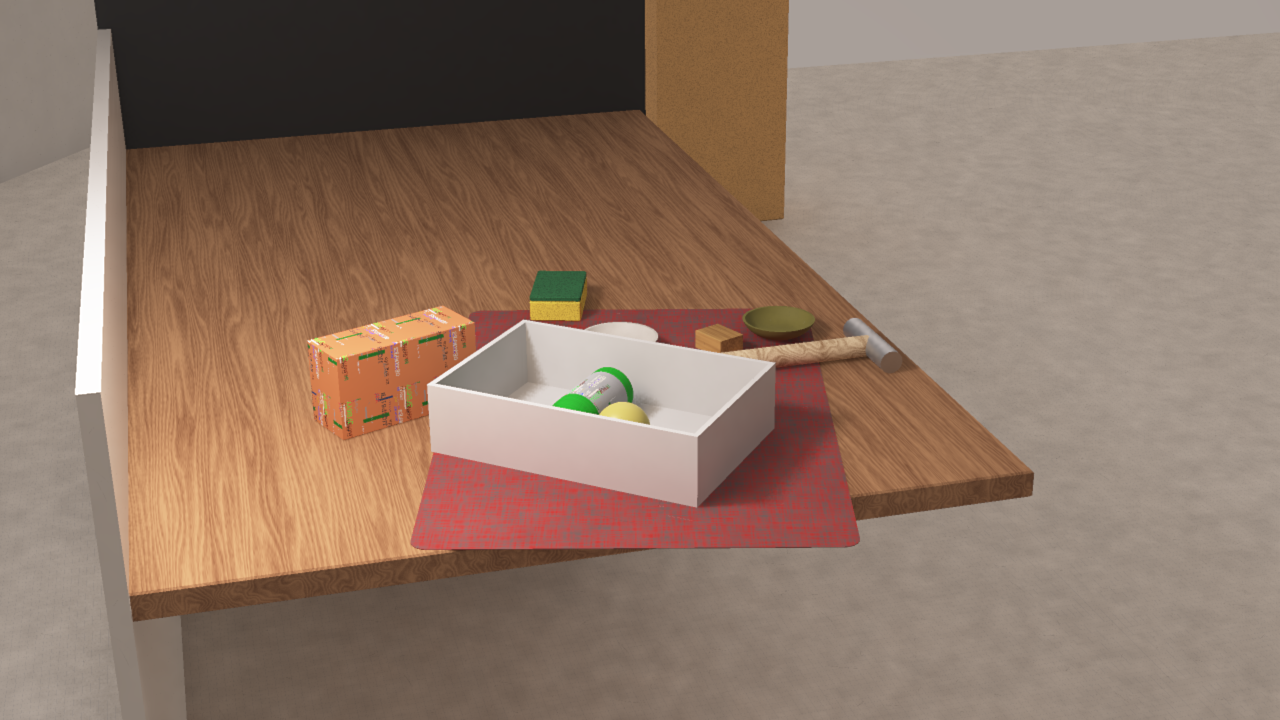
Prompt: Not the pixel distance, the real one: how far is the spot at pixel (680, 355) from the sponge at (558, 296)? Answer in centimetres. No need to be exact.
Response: 31

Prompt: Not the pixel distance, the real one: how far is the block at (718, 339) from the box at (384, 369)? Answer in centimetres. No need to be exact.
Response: 41

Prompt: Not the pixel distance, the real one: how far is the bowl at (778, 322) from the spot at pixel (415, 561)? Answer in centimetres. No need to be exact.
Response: 68

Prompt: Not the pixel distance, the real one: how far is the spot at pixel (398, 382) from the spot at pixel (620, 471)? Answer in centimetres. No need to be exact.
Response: 29

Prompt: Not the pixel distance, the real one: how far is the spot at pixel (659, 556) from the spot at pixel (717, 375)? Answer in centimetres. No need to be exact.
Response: 137

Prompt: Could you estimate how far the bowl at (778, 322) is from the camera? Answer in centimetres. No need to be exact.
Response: 213

